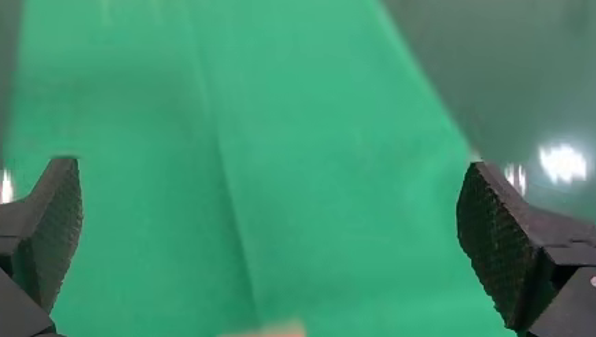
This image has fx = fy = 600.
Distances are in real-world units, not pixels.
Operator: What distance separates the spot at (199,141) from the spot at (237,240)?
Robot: Approximately 0.158 metres.
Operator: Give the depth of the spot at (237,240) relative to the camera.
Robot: Approximately 0.673 metres.
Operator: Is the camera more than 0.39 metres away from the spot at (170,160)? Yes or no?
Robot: Yes.
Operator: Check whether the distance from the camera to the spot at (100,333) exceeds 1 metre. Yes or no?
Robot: No.
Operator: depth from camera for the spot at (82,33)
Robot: Approximately 0.887 metres.
